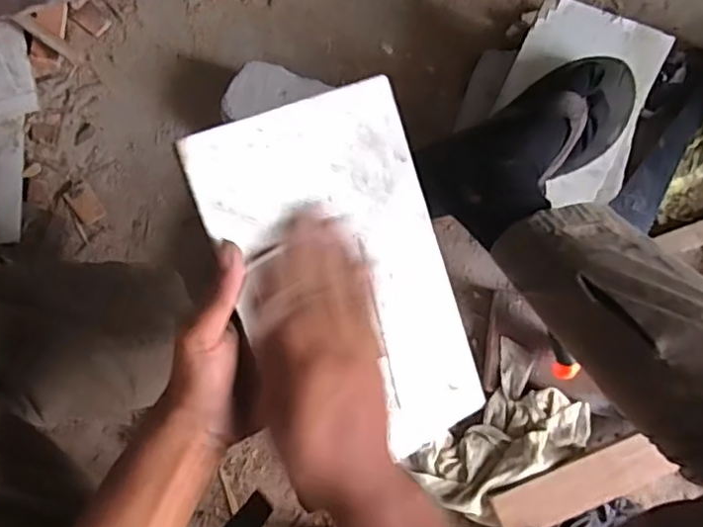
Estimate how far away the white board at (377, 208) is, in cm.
39.7
